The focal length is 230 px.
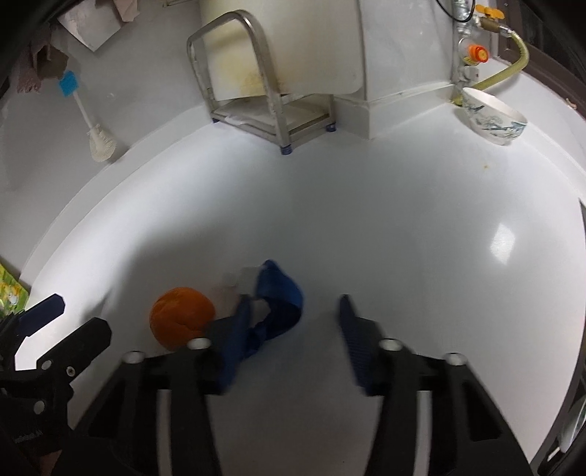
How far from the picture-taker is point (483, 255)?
127 mm

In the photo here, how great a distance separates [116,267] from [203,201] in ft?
0.388

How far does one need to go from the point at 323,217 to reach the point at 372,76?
0.569 feet

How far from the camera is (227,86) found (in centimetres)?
23.8

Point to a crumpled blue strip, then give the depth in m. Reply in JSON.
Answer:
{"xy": [281, 303], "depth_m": 0.104}

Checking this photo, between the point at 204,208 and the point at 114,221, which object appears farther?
the point at 114,221

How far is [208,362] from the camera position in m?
0.070

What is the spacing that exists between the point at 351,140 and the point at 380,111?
50mm

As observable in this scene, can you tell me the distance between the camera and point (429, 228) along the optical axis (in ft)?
0.487

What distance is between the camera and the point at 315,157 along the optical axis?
21.7cm

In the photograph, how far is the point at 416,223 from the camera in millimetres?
153

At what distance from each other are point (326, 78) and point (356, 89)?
0.026 metres

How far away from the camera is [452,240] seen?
0.139m

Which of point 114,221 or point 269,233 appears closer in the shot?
point 269,233

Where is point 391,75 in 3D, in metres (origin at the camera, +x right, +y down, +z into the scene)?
(0.116, -0.209, 0.191)

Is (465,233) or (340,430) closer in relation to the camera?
(340,430)

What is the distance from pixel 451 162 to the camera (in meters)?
0.189

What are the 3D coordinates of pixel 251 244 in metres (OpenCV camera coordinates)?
(-0.032, -0.004, 0.166)
